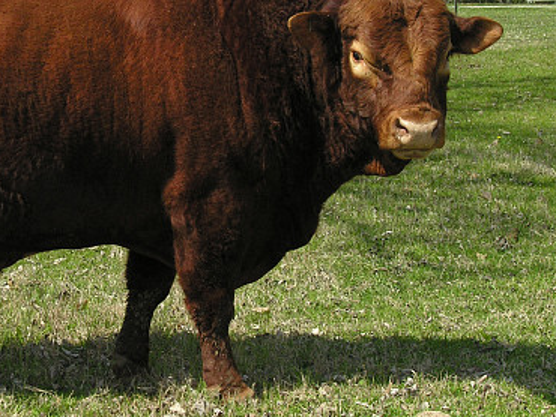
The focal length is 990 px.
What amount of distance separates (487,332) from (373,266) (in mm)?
1991

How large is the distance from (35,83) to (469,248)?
597 cm

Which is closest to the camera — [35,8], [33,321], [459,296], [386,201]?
[35,8]

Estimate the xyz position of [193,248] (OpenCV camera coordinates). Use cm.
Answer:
(-48, 23, 569)

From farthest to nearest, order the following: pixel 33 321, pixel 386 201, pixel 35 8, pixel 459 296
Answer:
pixel 386 201, pixel 459 296, pixel 33 321, pixel 35 8

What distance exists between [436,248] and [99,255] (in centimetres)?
334

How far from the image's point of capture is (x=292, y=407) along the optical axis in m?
6.02

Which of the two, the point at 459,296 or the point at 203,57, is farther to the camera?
the point at 459,296

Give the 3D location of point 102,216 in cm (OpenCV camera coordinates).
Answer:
(-100, 5, 563)

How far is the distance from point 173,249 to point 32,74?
1350mm

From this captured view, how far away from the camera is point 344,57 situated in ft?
18.5

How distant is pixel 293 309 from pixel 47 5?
3.62 meters

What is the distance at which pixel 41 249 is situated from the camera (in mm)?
5773

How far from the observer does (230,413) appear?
5.86m

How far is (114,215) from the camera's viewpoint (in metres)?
5.65

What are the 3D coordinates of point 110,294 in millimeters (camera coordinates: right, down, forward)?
(-1407, 729, 8336)

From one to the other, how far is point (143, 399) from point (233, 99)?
1876 millimetres

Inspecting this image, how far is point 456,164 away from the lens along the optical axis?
1428 centimetres

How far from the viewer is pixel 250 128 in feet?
18.6

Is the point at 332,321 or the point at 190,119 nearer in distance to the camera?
the point at 190,119

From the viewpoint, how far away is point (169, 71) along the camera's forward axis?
5.55m

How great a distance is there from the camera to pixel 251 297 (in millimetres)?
8468

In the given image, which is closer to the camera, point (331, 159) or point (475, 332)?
point (331, 159)
